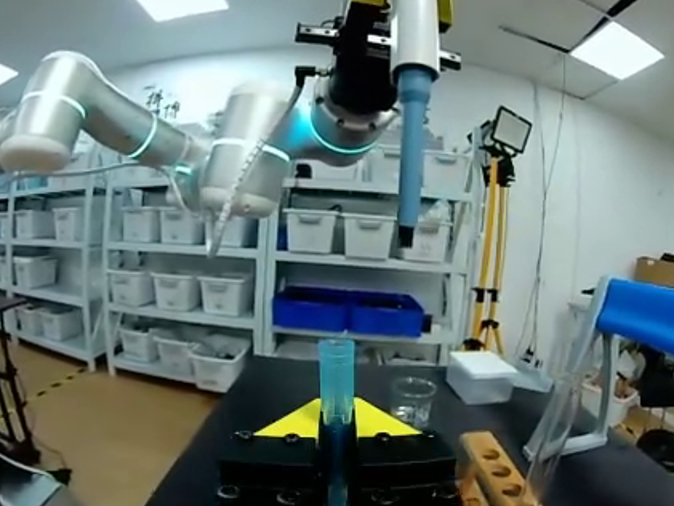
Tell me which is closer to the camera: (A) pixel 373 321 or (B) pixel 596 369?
(A) pixel 373 321

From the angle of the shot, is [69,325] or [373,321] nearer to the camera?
[373,321]

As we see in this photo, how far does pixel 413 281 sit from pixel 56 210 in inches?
109.79

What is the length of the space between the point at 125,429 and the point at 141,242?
1.171 m

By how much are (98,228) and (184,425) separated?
170.4 centimetres

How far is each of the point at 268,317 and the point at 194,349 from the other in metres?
0.524

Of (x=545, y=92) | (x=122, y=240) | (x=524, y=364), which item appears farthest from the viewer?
(x=545, y=92)

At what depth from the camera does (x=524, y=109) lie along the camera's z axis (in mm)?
2359

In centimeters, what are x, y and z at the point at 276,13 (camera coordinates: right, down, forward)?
(-43.3, -172.5, 195.0)

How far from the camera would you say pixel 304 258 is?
72.55 inches

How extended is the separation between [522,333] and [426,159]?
1614mm

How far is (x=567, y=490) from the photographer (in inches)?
10.56

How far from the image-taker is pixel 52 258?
230.4 cm

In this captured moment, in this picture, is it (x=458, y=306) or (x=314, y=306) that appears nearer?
(x=314, y=306)

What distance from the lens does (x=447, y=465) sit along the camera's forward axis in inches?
2.80

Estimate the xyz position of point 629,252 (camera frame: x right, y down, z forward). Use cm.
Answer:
(283.2, -8.0, 235.6)

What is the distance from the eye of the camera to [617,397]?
1.471m

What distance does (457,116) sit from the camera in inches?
93.49

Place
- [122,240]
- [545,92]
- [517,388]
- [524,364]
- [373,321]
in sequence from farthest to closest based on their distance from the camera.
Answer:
[545,92]
[122,240]
[373,321]
[524,364]
[517,388]

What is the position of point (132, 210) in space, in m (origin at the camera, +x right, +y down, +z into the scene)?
(-1.362, -0.307, 1.948)

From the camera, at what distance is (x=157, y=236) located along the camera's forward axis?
2.019m

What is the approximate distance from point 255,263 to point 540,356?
243.5 centimetres

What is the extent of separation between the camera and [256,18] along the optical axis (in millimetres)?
1998
